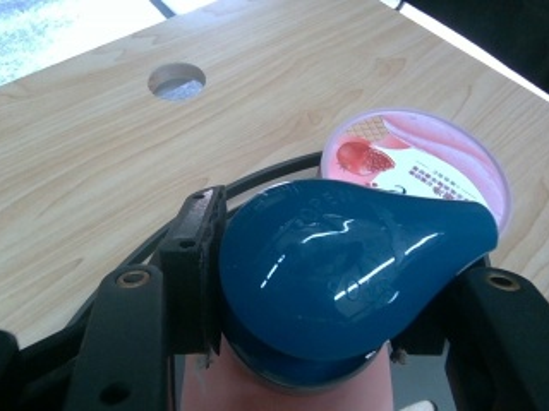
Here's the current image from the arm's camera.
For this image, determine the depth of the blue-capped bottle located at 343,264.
7.4 cm.
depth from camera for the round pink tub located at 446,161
19.8 cm.
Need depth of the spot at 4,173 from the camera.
25.8 cm.
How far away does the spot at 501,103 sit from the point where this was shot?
33.8 cm.
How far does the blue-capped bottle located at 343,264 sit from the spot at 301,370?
2.6 cm.
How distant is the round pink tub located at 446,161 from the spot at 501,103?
19.3 cm.
